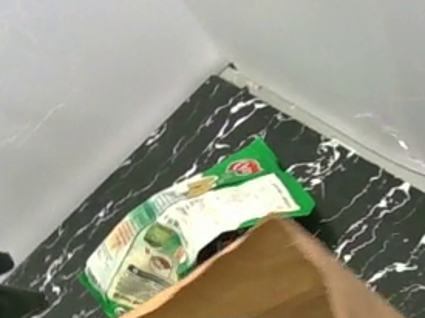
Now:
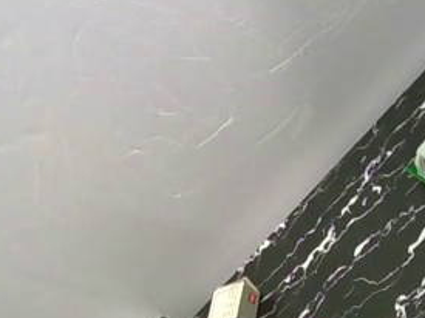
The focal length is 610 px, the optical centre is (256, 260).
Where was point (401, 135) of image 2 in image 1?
[81, 239]
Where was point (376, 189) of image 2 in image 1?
[55, 289]
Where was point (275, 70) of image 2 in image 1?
out of view
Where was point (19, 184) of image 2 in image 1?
out of view
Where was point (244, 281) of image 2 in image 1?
out of view
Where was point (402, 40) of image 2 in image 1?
[86, 151]
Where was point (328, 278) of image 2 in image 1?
out of view
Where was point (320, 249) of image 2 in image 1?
out of view
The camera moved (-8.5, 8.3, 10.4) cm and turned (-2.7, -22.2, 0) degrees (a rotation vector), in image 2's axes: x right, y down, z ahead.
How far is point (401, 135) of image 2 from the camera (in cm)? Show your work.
Match in image 1: (81, 239)
Lens distortion: small
Without the rotation = (81, 239) rotated by (2.7, 22.2, 0) degrees = (322, 211)
Disparity in x = 322 - 401 = -79 px
Pixels from centre = 322 - 256 = 66 px
Depth = (focal length * move right - pixels from centre * move ahead) / disparity = (610 * (-8.5) - 66 * 10.4) / (-79) = (-5185 - 686.4) / (-79) = -5871.4 / (-79) = 74.3 cm
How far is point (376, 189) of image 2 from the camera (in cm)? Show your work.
Match in image 1: (55, 289)
Lens distortion: small
Without the rotation = (55, 289) rotated by (2.7, 22.2, 0) degrees = (298, 259)
Disparity in x = 298 - 376 = -78 px
Pixels from centre = 298 - 256 = 42 px
Depth = (focal length * move right - pixels from centre * move ahead) / disparity = (610 * (-8.5) - 42 * 10.4) / (-78) = (-5185 - 436.8) / (-78) = -5621.8 / (-78) = 72.1 cm
